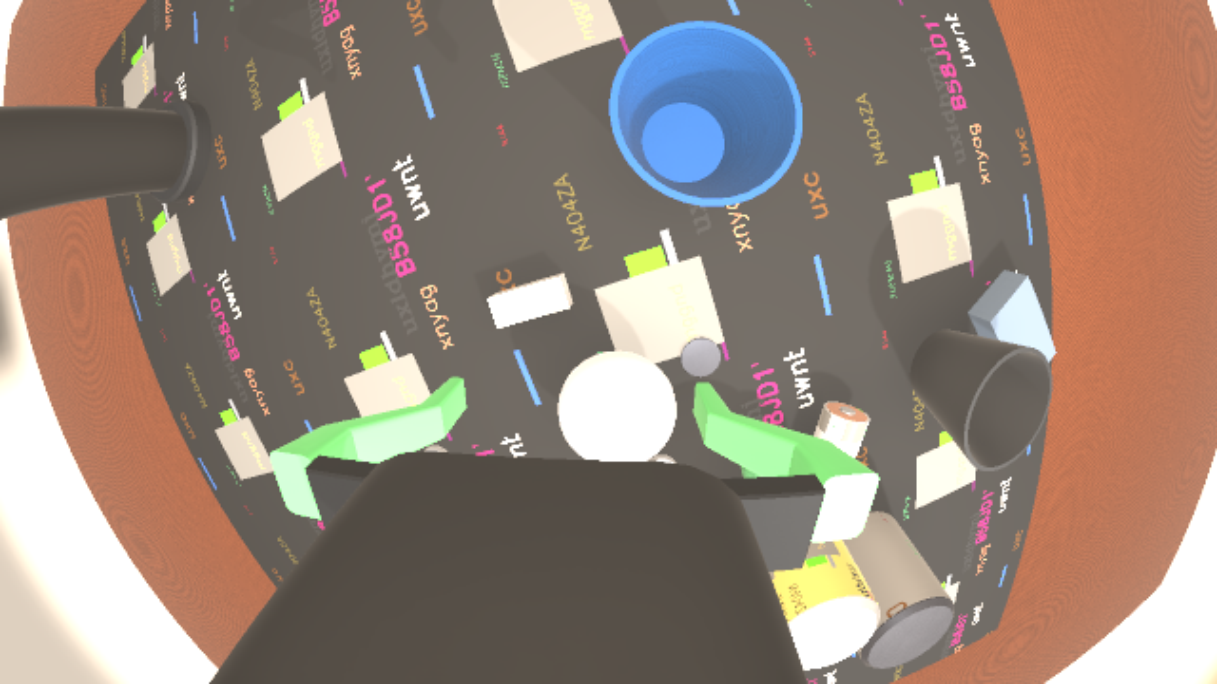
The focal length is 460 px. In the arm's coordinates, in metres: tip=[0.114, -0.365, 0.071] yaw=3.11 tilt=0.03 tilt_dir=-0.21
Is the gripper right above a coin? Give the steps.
Coin: at (700, 358)
Where the gripper would land: (606, 293)
Gap right in the image ≈ 0.059 m
Gap up in the image ≈ -0.038 m
Image right, in the arm's axes = (cos(yaw), sin(yaw)) = (cos(3.11), sin(3.11)) = (-1.000, 0.032)
Image up, in the arm's axes = (-sin(yaw), cos(yaw)) = (-0.032, -1.000)
Move = gap right × image right + gap up × image up = 0.059 × (-1.000, 0.032) + (-0.038) × (-0.032, -1.000) = (-0.058, 0.040) m
Target = tip + move = (0.114, -0.365) + (-0.058, 0.040) = (0.056, -0.325) m
Length of the move = √((-0.058)² + 0.040²) = 0.070 m
Lined up (within 0.02 m)? 0.070 ≥ 0.02, so no
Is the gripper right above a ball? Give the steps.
Ball: at (617, 407)
Where the gripper would land: (606, 293)
Gap right in the image ≈ 0.009 m
Gap up in the image ≈ -0.045 m
Image right, in the arm's axes = (cos(yaw), sin(yaw)) = (cos(3.11), sin(3.11)) = (-1.000, 0.032)
Image up, in the arm's axes = (-sin(yaw), cos(yaw)) = (-0.032, -1.000)
Move = gap right × image right + gap up × image up = 0.009 × (-1.000, 0.032) + (-0.045) × (-0.032, -1.000) = (-0.008, 0.045) m
Target = tip + move = (0.114, -0.365) + (-0.008, 0.045) = (0.106, -0.320) m
Length of the move = √((-0.008)² + 0.045²) = 0.046 m
Lined up (within 0.02 m)? 0.046 ≥ 0.02, so no
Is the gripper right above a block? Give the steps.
Block: at (531, 301)
Where the gripper would land: (606, 293)
Gap right in the image ≈ -0.042 m
Gap up in the image ≈ -0.001 m
Image right, in the arm's axes = (cos(yaw), sin(yaw)) = (cos(3.11), sin(3.11)) = (-1.000, 0.032)
Image up, in the arm's axes = (-sin(yaw), cos(yaw)) = (-0.032, -1.000)
Move = gap right × image right + gap up × image up = -0.042 × (-1.000, 0.032) + (-0.001) × (-0.032, -1.000) = (0.042, 0.000) m
Target = tip + move = (0.114, -0.365) + (0.042, 0.000) = (0.156, -0.365) m
Length of the move = √(0.042² + 0.000²) = 0.042 m
Lined up (within 0.02 m)? 0.042 ≥ 0.02, so no
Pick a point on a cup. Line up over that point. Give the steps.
Cup: at (706, 113)
Where the gripper would land: (606, 293)
Gap right in the image ≈ 0.057 m
Gap up in the image ≈ 0.109 m
Image right, in the arm's axes = (cos(yaw), sin(yaw)) = (cos(3.11), sin(3.11)) = (-1.000, 0.032)
Image up, in the arm's axes = (-sin(yaw), cos(yaw)) = (-0.032, -1.000)
Move = gap right × image right + gap up × image up = 0.057 × (-1.000, 0.032) + 0.109 × (-0.032, -1.000) = (-0.060, -0.107) m
Target = tip + move = (0.114, -0.365) + (-0.060, -0.107) = (0.054, -0.472) m
Length of the move = √((-0.060)² + (-0.107)²) = 0.123 m
Lined up already (within 0.02 m)? 0.123 ≥ 0.02, so no
